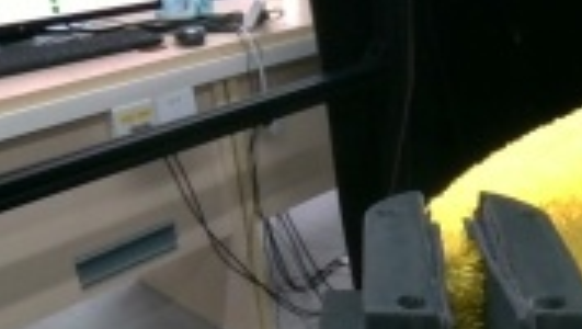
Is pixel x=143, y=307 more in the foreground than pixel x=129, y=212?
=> no
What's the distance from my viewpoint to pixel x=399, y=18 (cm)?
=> 128 cm
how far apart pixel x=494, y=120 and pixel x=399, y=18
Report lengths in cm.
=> 30 cm
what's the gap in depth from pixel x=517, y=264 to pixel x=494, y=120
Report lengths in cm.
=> 132 cm
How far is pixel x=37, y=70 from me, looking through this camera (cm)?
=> 142 cm
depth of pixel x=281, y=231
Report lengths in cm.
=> 189 cm
